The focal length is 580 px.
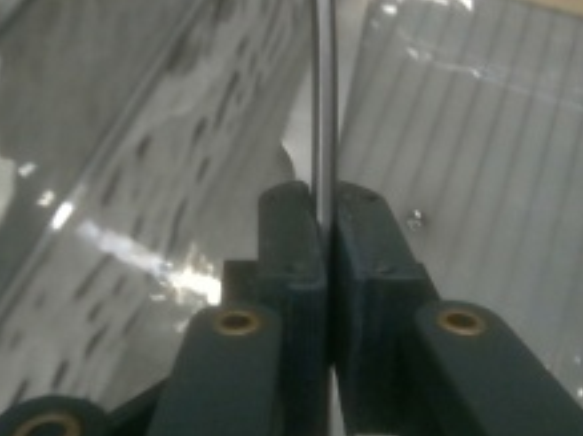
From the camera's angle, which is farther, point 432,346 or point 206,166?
point 206,166

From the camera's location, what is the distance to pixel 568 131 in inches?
8.83

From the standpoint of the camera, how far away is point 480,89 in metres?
0.232

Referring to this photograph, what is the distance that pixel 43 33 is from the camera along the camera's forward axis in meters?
0.165

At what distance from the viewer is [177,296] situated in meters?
0.199

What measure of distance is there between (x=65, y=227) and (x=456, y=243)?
0.462 feet

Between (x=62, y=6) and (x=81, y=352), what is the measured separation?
0.364 ft

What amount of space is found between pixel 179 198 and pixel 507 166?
0.401 ft

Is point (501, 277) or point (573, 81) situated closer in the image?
point (501, 277)

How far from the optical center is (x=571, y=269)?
7.99 inches

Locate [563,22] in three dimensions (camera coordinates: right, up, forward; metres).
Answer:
(0.114, 0.083, 0.245)

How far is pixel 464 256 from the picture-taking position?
205 millimetres

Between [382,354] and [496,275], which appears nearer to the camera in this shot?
[382,354]

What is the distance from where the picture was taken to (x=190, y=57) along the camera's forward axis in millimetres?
164

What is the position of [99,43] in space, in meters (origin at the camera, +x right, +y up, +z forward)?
(-0.066, 0.060, 0.194)

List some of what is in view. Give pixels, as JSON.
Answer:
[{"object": "thin metal utensil", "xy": [326, 41]}]

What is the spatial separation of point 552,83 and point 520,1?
0.044 m

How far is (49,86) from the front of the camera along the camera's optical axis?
17.7 centimetres
